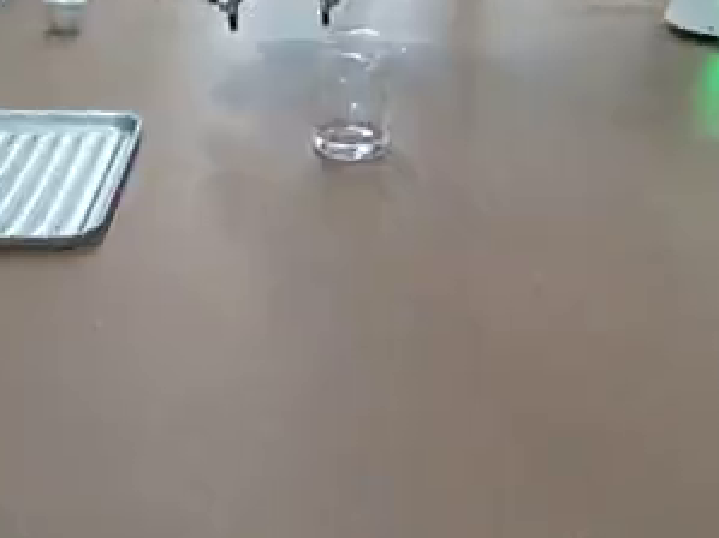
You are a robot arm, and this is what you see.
| more remote of the spot at (342, 375) and the spot at (486, 210) | spot at (486, 210) |
| the spot at (309, 438) depth (cm) | 49 |
| the spot at (429, 217) camera distance (cm) | 73 |
